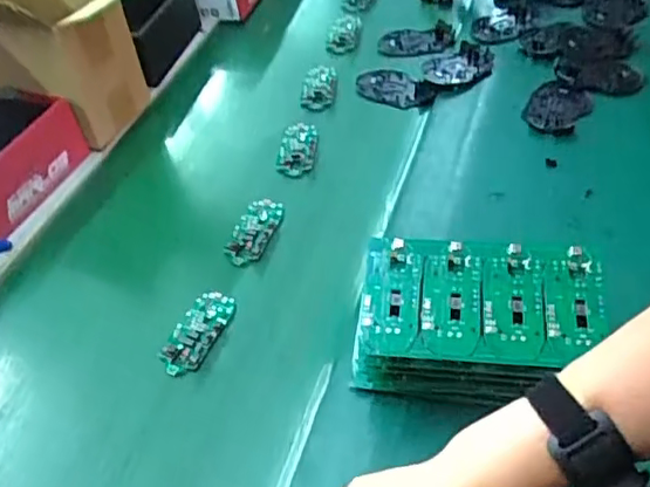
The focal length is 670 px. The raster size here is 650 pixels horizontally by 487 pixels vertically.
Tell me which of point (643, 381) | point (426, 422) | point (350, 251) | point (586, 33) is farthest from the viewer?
point (586, 33)

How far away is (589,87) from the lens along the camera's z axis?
2.843 feet

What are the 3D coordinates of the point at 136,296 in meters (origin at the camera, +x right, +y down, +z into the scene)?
(-0.201, 0.057, 0.714)

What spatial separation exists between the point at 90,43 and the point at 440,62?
1.467ft

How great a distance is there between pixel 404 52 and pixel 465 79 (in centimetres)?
10.7

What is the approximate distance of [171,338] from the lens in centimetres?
65.4

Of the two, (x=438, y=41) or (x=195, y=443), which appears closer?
(x=195, y=443)

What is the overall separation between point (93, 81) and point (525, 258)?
21.26 inches

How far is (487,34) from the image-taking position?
95.8 centimetres

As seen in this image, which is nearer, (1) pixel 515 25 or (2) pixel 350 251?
(2) pixel 350 251

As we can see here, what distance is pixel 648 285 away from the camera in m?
0.78

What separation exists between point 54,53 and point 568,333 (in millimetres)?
618

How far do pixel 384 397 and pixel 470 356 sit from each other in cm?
10.6

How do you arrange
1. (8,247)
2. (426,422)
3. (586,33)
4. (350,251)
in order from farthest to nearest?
(586,33)
(350,251)
(8,247)
(426,422)

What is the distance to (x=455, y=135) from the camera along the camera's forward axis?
0.82 metres

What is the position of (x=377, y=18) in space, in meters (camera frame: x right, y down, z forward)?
(0.077, -0.328, 0.974)

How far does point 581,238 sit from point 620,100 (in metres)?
0.24

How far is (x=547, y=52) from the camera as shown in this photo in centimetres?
91.5

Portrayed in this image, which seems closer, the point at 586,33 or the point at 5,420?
the point at 5,420

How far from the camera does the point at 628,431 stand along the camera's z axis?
0.35 meters

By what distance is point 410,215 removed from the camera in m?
0.76

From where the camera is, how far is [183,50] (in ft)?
3.15

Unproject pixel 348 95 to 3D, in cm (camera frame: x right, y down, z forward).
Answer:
(3.1, -19.7, 88.9)
